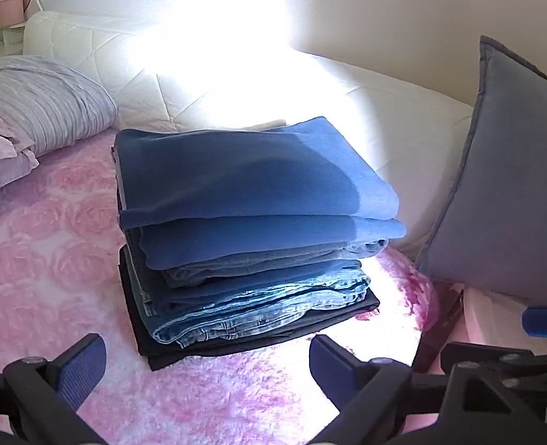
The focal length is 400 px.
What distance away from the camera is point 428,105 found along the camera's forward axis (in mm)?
670

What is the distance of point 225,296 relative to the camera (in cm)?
46.4

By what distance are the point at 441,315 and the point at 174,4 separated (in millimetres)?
976

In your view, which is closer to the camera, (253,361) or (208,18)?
(253,361)

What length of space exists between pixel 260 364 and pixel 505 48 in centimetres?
63.2

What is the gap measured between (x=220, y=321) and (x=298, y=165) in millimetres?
213

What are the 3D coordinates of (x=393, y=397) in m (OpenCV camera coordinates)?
(0.029, 0.039, 0.083)

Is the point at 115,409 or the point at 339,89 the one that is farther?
the point at 339,89

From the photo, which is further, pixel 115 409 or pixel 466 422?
pixel 115 409

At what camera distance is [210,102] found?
2.591 feet

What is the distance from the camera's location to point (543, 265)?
0.604 meters

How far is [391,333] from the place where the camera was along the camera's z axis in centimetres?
57.6

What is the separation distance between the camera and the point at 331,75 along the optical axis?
0.733 metres

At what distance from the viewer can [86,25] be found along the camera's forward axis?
915 mm

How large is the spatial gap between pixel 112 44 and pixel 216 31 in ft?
0.845

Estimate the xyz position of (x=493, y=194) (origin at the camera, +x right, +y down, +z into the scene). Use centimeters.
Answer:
(37.0, -5.2, 59.7)

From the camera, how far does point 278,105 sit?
0.743 metres
